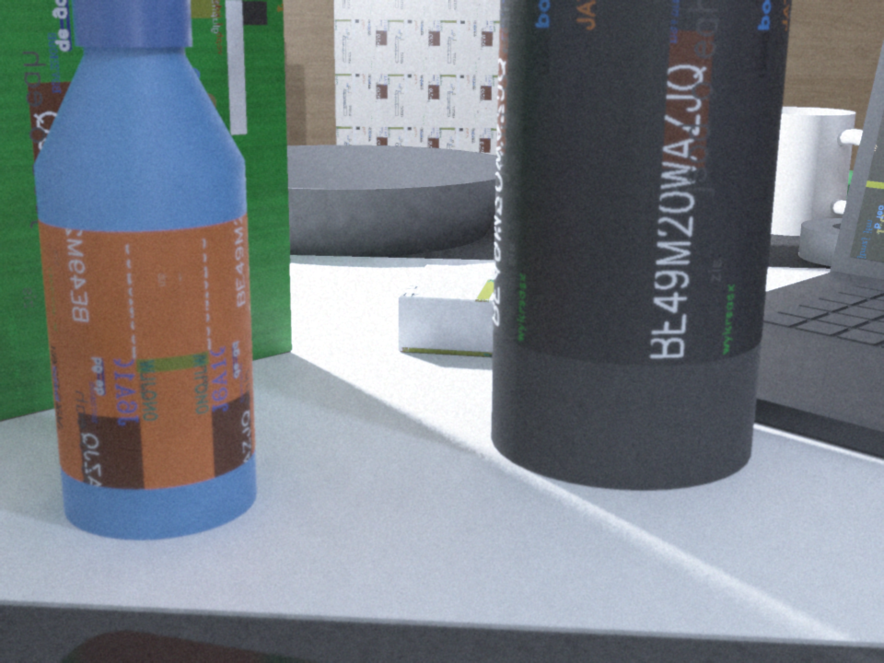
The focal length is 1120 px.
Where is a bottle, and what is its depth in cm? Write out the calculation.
Pixel: (146, 284)
Edge pixels: (43, 273), (247, 264)
Span in the image = √((247 - 43)² + (273 - 264)²) = 204 px
True span ≈ 5.3 cm
Distance from the camera = focal length · true span / span in the image = 1120 · 5.3 / 204 = 29.1 cm
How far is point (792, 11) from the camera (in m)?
2.770
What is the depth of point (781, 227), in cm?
76.6
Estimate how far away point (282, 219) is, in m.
0.463
